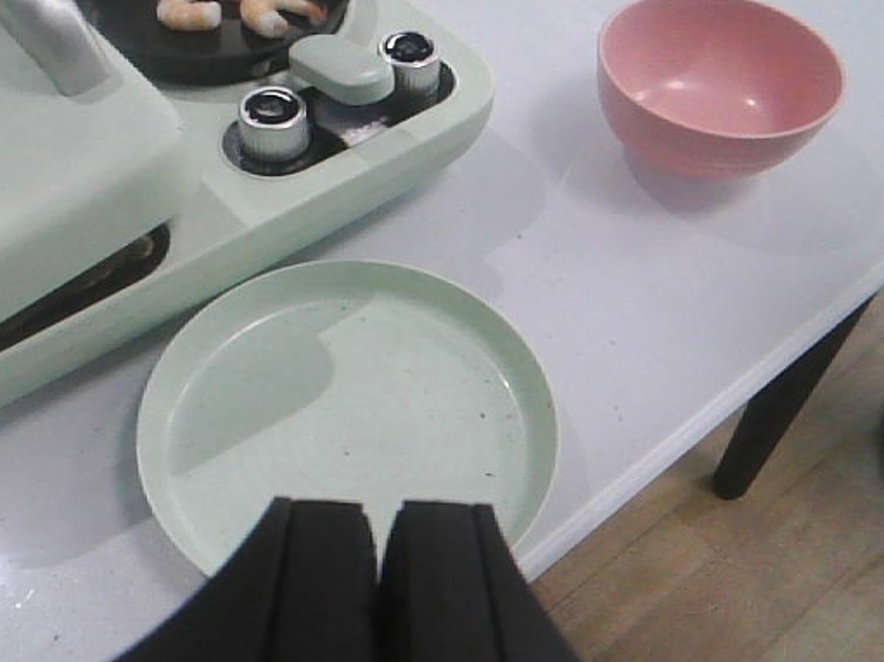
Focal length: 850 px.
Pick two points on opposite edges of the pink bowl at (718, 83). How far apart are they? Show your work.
Actual size ~ 13.2 cm
Opposite edges: (599, 85), (843, 85)
Size in the image = 843 - 599 = 244 px
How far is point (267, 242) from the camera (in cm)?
40.2
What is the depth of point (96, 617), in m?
0.341
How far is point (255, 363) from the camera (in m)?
0.407
